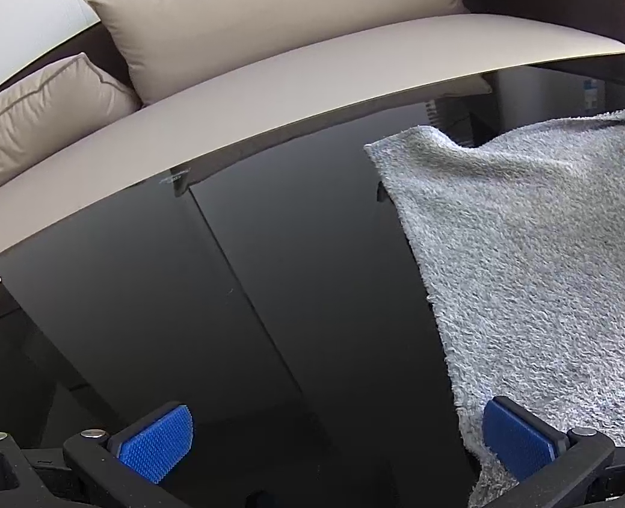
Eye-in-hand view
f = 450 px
Depth to pixel <25, 29>, please. (Unit: meters) Number only. 1.192
Of pixel <564, 180> and pixel <30, 341>, which has the smaller depth? pixel <564, 180>
How far into the scene is pixel <141, 447>, counting from the camera (meters)? Number only. 0.103
Could you tell me how far apart pixel <564, 180> and pixel <109, 100> really are (meters)? Number only. 1.173
How far off is pixel <609, 8> from whoever took this picture (meters)? Number only. 0.634
What is the distance between the camera and pixel <414, 120> (meters)? Number only. 0.383
what depth is pixel <109, 100> at
(Unit: meters) Number only. 1.096
How distant is pixel <414, 120> from pixel <609, 8> (meters)? Number only. 0.651
